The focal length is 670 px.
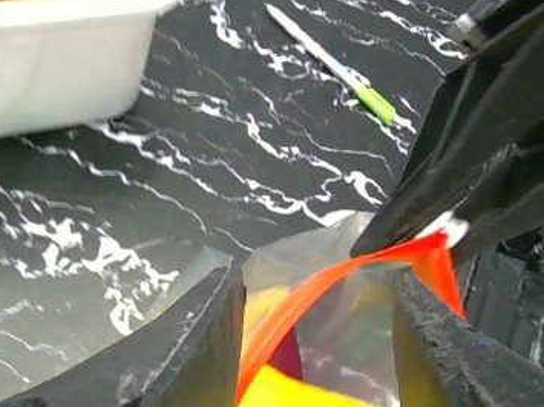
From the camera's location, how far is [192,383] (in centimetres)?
10.6

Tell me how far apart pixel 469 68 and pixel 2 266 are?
13.53 inches

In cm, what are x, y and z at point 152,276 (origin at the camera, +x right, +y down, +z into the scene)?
(-8.2, 5.1, 47.0)

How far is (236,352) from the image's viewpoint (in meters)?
0.153

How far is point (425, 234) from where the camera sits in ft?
0.686

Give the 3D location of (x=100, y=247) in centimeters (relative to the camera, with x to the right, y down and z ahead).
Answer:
(-11.8, 3.0, 47.3)

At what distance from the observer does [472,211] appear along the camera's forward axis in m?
0.206

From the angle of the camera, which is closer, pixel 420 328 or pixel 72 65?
pixel 420 328

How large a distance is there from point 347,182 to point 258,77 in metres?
0.127

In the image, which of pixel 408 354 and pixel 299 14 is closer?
pixel 408 354

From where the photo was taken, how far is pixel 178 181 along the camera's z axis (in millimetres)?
517

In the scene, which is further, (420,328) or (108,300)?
(108,300)

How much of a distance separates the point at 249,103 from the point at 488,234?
392mm

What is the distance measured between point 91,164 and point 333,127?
0.676ft

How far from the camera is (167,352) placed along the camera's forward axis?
0.330 feet

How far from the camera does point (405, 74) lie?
0.639 metres

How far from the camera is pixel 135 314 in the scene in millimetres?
453
